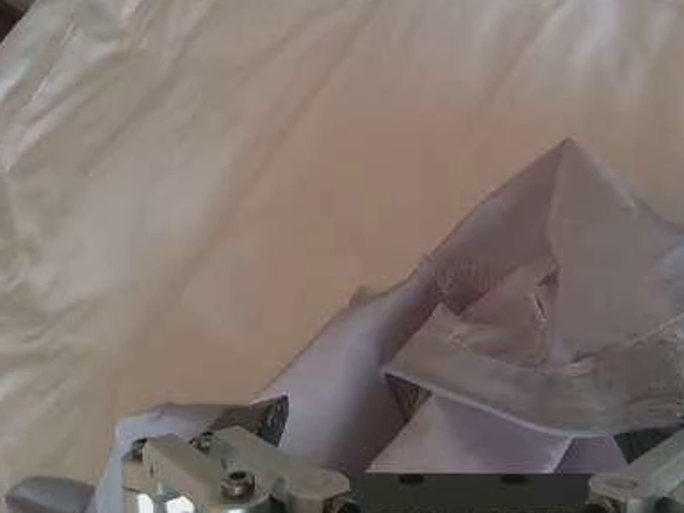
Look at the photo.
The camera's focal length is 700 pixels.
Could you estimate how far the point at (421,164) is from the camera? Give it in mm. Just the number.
448
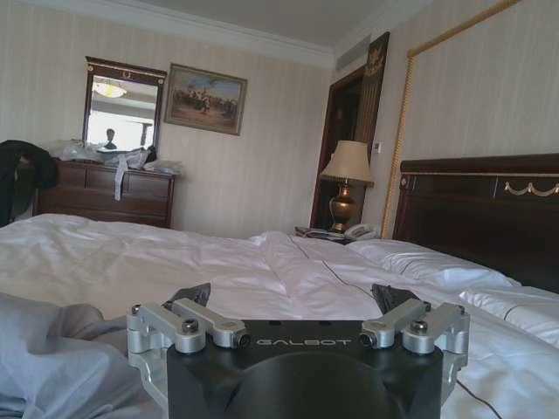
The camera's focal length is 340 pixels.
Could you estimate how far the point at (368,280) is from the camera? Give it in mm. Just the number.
1068
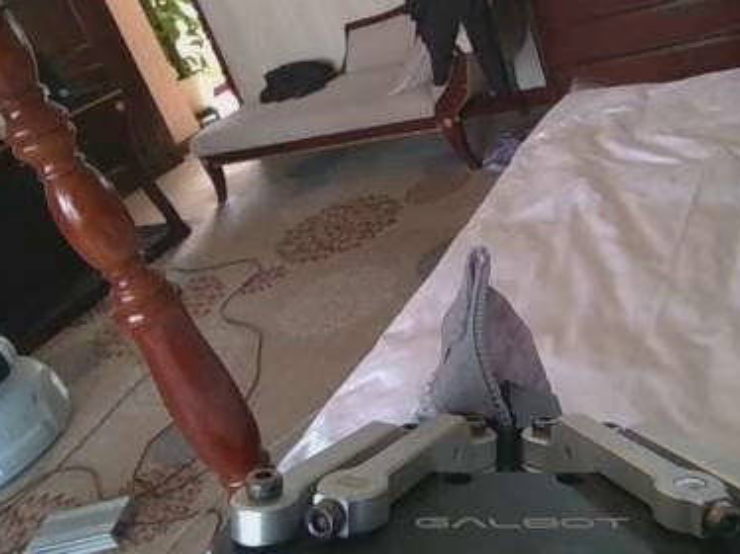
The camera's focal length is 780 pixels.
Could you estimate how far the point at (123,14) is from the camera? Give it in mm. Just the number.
5386
